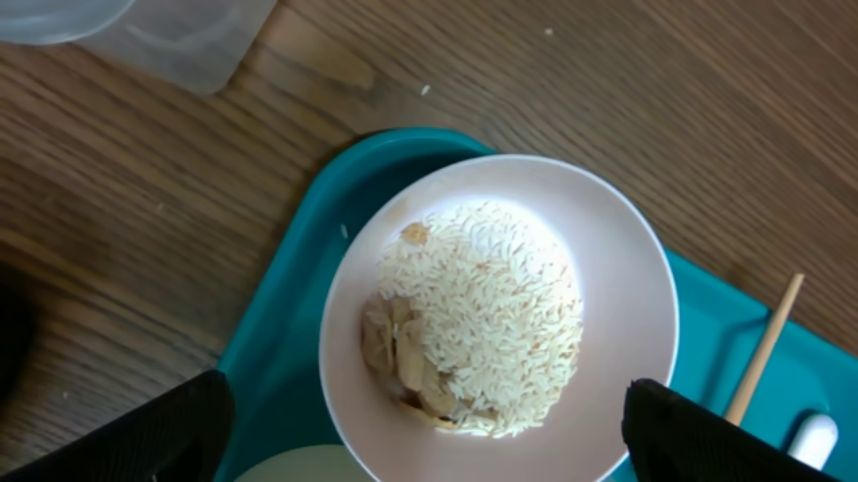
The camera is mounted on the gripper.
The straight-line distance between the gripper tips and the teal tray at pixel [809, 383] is nine inches.
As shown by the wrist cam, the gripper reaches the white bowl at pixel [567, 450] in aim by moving down.
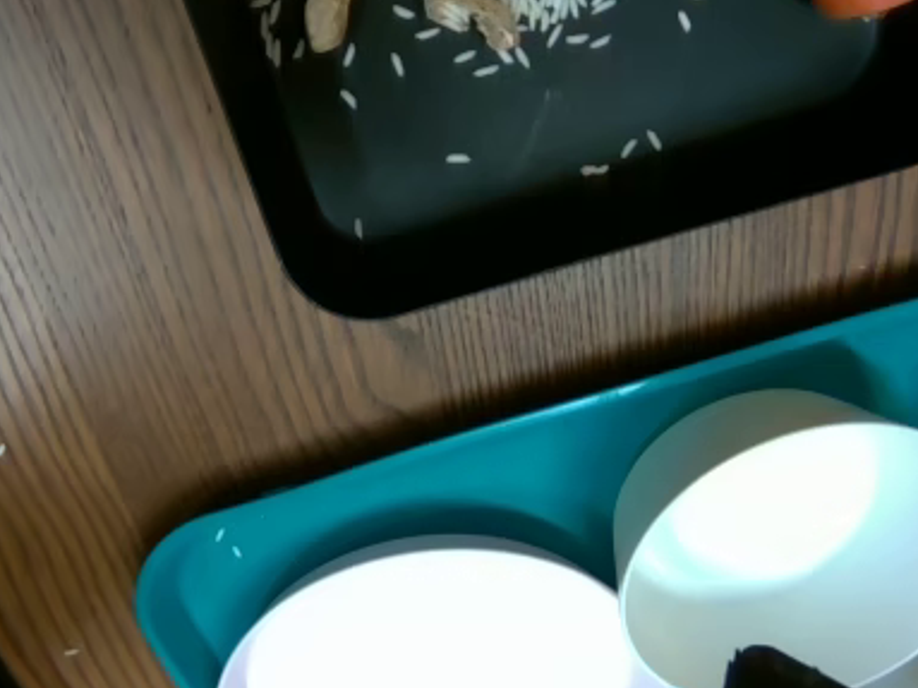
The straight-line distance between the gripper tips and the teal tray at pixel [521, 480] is eight inches.
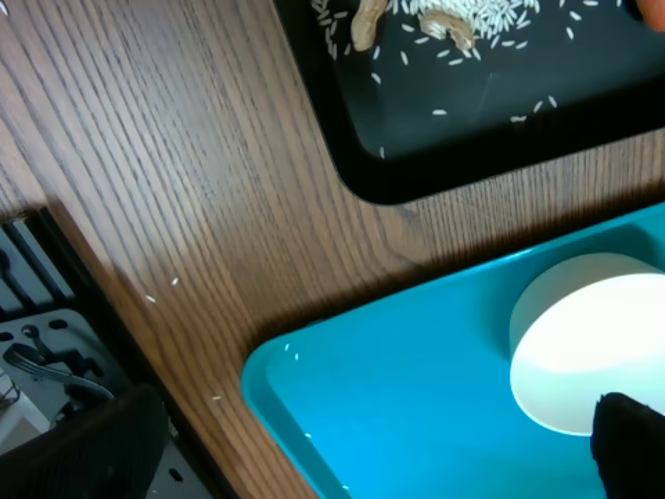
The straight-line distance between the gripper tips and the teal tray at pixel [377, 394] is ten inches.
